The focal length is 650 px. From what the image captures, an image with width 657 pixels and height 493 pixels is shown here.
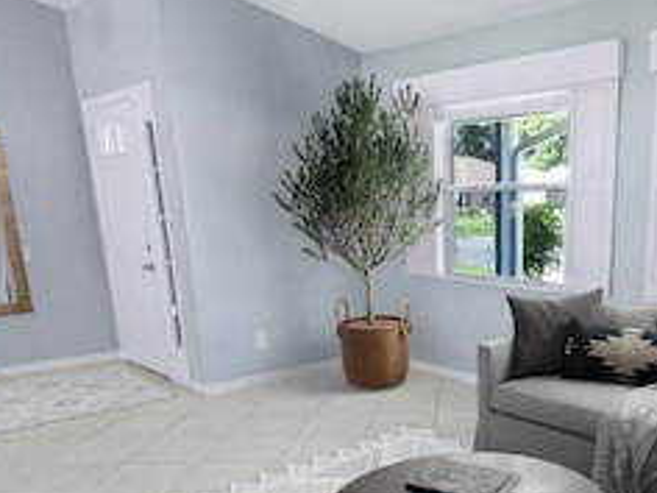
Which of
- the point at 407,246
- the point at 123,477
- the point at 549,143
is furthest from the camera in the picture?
the point at 407,246

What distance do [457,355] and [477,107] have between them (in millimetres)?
1720

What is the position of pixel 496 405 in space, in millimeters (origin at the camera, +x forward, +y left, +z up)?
(3012, -826, -771)

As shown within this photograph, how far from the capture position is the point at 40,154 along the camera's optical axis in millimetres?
5635

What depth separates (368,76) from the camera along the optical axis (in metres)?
5.24

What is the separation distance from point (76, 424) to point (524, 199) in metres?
3.11

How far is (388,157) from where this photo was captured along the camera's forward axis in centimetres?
454

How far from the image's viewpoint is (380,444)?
346 cm

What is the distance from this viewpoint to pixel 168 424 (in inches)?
162

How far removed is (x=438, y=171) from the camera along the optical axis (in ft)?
15.8

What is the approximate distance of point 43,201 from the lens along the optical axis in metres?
5.64

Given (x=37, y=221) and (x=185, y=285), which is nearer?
(x=185, y=285)

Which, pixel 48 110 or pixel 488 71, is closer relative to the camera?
pixel 488 71

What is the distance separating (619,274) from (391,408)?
165 cm

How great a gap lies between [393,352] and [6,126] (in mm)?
3143

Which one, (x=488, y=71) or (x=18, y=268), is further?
(x=18, y=268)

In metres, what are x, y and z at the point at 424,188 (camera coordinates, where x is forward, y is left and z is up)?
(4.84, -0.74, 0.40)

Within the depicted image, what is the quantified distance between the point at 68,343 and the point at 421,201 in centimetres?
302

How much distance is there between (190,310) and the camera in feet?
15.5

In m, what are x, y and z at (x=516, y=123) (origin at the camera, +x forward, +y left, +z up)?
(4.36, -1.28, 0.80)

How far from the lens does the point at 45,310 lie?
223 inches

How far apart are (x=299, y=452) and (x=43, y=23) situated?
3797 mm

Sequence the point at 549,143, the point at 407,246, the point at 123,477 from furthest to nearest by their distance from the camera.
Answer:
the point at 407,246
the point at 549,143
the point at 123,477
